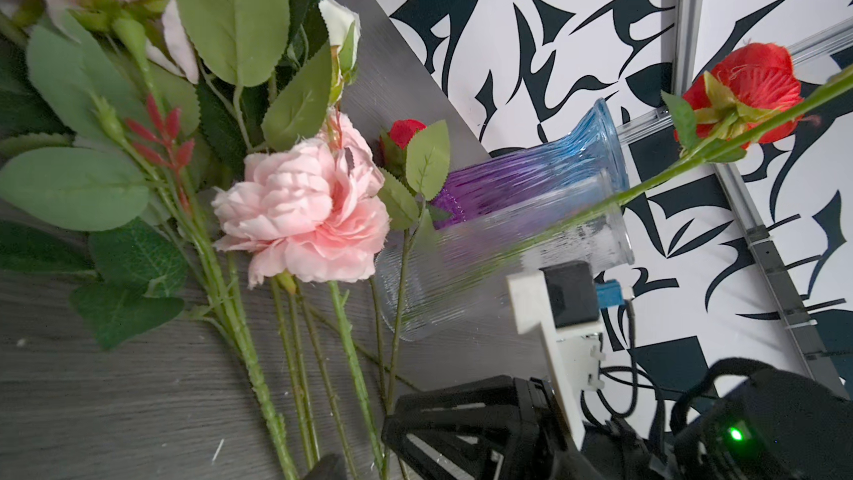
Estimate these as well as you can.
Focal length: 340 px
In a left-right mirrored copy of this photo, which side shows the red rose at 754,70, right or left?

left

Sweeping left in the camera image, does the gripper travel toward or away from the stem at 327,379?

toward

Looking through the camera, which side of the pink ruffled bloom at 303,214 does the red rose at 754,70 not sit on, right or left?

left

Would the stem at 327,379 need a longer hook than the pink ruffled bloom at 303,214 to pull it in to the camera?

yes

